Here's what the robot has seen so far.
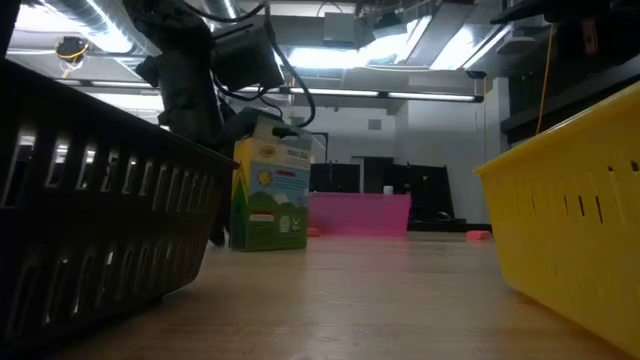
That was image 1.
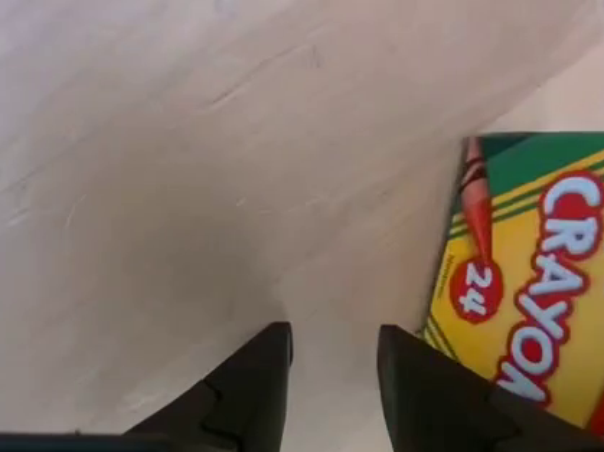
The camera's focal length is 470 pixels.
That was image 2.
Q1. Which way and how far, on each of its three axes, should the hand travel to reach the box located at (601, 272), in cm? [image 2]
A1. right by 5.0 centimetres, up by 2.4 centimetres, back by 1.5 centimetres

